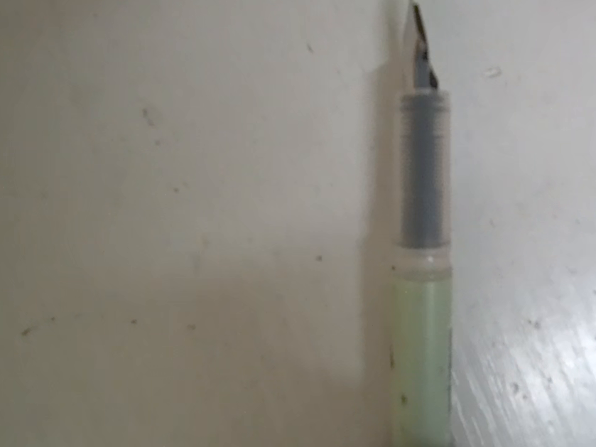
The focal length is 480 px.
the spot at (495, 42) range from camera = 83 millimetres
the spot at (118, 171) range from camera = 100 millimetres
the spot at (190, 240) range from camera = 99 millimetres
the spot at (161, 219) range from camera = 100 millimetres
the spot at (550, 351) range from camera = 88 millimetres
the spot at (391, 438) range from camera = 97 millimetres
